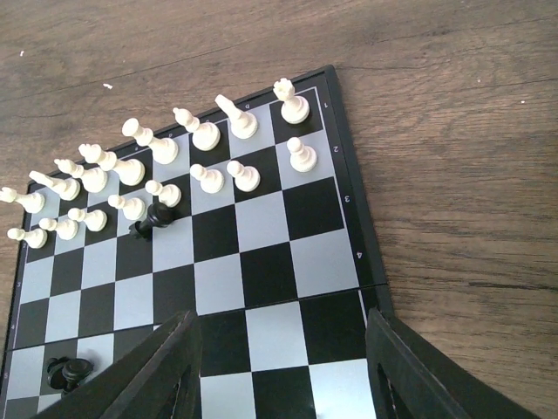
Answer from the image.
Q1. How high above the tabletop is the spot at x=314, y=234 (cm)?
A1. About 1.7 centimetres.

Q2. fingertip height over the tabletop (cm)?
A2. About 10.0 centimetres.

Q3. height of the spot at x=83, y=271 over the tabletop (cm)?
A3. About 1.7 centimetres.

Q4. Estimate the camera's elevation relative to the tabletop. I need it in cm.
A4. About 19.5 centimetres.

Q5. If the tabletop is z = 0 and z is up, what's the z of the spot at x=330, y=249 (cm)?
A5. About 1.6 centimetres.

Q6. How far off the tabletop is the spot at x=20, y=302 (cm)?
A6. About 1.6 centimetres.

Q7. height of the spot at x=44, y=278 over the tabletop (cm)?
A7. About 1.7 centimetres.

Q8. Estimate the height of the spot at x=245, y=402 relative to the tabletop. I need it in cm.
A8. About 1.7 centimetres.

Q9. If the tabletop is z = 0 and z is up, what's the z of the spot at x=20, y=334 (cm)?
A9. About 1.6 centimetres.

